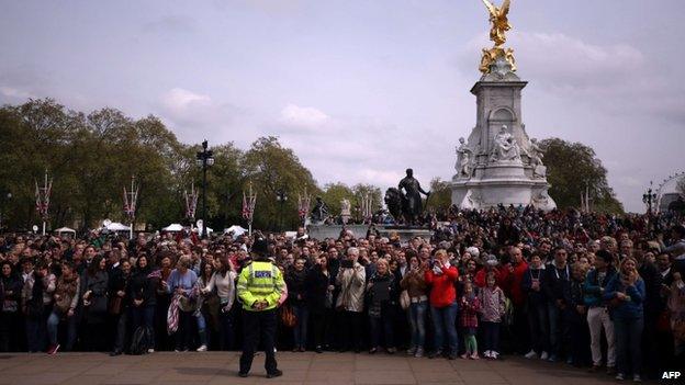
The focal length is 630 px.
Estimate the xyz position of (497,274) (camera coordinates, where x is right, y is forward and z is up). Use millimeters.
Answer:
(2826, 11414, -1498)

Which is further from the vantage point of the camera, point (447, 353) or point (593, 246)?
point (593, 246)

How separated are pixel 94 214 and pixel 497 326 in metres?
60.7

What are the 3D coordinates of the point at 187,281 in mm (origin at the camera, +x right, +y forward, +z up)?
(-2874, 11609, -1645)

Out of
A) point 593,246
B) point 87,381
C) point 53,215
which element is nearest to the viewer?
point 87,381

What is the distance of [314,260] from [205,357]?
280 cm

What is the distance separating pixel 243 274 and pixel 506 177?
43.5m

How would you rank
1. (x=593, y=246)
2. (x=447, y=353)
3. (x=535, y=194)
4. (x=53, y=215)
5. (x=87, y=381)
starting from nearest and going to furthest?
(x=87, y=381) → (x=447, y=353) → (x=593, y=246) → (x=535, y=194) → (x=53, y=215)

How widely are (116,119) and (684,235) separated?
63.7 metres

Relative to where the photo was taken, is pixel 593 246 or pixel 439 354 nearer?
pixel 439 354

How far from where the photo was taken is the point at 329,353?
11445 millimetres

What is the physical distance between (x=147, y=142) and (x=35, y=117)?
576 inches

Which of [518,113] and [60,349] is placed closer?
[60,349]

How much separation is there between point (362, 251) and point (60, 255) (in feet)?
24.4

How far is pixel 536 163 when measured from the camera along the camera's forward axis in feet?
172

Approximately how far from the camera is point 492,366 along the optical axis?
10.1 m

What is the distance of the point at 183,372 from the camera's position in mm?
9672

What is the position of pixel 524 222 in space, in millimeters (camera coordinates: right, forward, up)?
(10235, 35344, -1670)

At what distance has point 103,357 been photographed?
11.1 metres

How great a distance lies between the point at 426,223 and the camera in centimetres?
3128

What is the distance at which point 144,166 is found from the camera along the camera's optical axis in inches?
2594

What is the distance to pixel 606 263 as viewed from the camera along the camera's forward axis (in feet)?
31.6

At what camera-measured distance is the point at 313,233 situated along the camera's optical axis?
32031 millimetres
